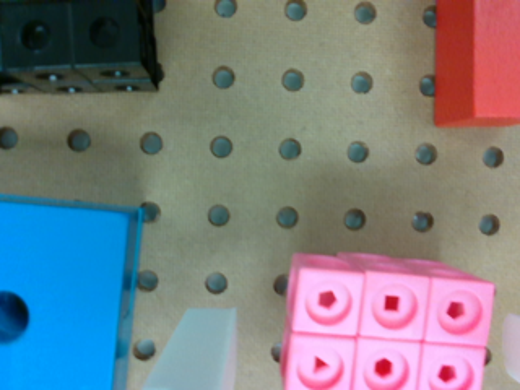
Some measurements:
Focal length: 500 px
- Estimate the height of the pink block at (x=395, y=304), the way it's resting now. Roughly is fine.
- It stands 40 millimeters high.
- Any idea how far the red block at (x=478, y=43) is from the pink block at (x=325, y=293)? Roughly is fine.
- It's about 91 millimeters.
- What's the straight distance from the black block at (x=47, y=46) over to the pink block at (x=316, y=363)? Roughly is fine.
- They're about 120 millimeters apart.
